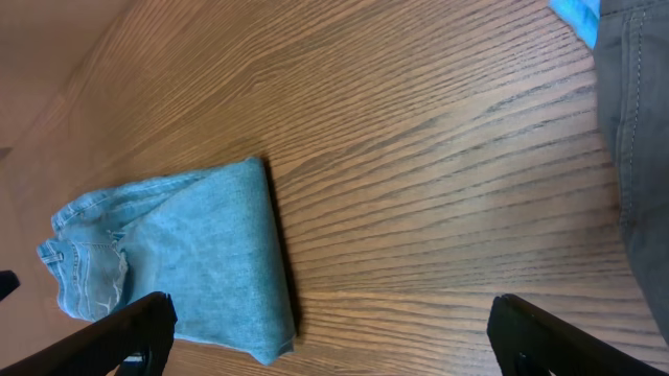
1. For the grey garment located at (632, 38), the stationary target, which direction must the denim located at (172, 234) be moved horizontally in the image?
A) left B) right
B
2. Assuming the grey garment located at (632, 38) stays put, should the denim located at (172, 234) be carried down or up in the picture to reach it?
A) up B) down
A
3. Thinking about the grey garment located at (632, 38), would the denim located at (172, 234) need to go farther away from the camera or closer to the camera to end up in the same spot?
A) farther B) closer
B
